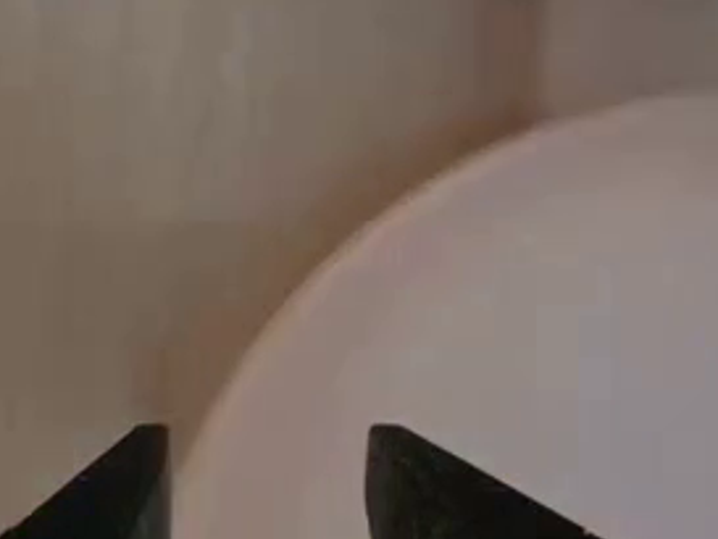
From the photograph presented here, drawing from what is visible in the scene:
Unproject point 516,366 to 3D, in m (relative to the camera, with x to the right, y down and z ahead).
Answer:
(0.028, 0.018, 0.165)

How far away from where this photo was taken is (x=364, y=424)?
15.5 cm

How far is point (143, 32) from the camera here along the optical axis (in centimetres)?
13.1

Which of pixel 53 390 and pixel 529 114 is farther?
pixel 529 114

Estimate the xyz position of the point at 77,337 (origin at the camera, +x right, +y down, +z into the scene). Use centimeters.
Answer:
(-4.6, 1.1, 13.3)

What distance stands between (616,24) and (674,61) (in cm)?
1.4

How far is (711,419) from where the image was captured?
7.24 inches

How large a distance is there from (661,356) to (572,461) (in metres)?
0.027

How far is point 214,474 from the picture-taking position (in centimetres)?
14.5

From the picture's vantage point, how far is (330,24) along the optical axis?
5.62 inches

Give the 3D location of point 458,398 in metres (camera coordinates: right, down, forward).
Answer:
(0.018, 0.024, 0.161)

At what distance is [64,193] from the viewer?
13.0 cm

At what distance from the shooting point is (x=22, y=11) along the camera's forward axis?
0.124 metres

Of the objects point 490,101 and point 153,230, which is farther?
point 490,101

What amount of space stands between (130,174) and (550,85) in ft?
0.249

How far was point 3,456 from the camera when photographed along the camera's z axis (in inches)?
5.15

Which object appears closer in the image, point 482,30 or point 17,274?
point 17,274

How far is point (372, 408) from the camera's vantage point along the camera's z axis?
6.10 inches

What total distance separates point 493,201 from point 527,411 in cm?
4.1
